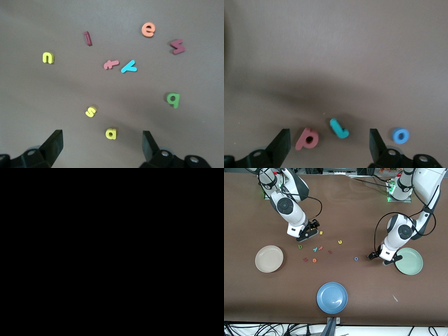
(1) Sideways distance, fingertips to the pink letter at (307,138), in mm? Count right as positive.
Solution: -36
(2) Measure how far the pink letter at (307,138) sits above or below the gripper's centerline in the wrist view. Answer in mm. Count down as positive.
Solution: +32
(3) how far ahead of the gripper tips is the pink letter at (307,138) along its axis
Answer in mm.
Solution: 50
